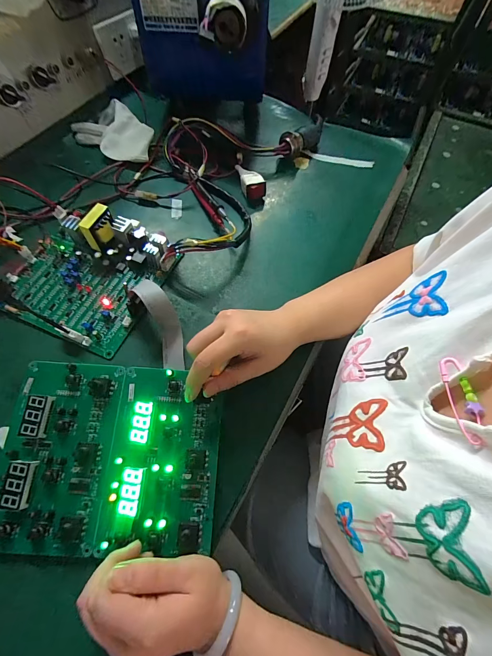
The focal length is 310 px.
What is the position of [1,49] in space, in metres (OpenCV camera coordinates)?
(-0.338, -0.386, 0.425)

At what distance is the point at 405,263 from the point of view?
37.8 centimetres

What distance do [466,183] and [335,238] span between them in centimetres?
40.0

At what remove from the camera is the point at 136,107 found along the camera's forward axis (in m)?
0.56

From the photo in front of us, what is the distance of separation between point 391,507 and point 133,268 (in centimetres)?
37.5

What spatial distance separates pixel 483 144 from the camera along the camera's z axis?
27.15 inches

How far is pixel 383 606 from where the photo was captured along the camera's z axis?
7.55 inches

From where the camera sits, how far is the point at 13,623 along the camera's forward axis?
0.25 m

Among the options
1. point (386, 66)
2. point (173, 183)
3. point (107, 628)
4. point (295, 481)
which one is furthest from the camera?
point (386, 66)

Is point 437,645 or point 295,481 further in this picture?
point 295,481

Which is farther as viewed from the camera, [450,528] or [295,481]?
[295,481]

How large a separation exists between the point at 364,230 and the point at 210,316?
27.6 cm

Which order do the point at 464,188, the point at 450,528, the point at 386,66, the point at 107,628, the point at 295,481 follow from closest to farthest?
1. the point at 450,528
2. the point at 107,628
3. the point at 295,481
4. the point at 464,188
5. the point at 386,66

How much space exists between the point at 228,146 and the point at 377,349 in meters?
0.42

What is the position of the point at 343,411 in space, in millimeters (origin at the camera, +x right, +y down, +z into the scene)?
(85, 72, 267)

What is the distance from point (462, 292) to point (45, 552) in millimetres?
403

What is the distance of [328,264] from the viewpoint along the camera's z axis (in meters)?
0.45

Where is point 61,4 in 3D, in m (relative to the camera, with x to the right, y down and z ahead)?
(-0.274, -0.480, 0.455)

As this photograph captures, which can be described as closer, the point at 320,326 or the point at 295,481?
the point at 320,326

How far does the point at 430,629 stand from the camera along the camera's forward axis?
168mm

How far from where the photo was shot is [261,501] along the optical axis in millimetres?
425

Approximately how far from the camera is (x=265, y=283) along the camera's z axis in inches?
16.68

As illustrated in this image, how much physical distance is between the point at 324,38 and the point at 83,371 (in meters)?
0.98
